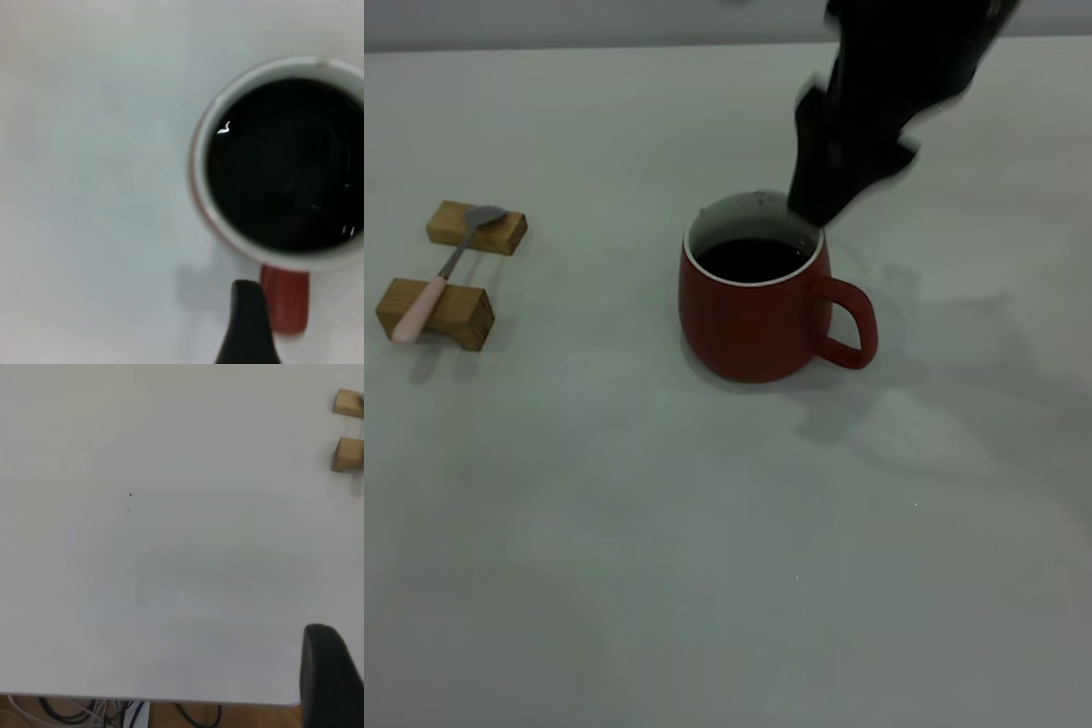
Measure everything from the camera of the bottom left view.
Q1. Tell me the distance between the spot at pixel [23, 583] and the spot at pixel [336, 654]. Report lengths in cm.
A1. 44.3

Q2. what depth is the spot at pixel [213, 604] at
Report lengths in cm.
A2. 47.7

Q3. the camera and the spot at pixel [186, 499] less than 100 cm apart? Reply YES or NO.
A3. YES

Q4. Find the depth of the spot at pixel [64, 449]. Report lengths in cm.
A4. 57.6

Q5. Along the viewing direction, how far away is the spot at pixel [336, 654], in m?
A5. 0.103

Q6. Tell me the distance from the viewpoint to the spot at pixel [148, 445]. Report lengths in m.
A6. 0.574

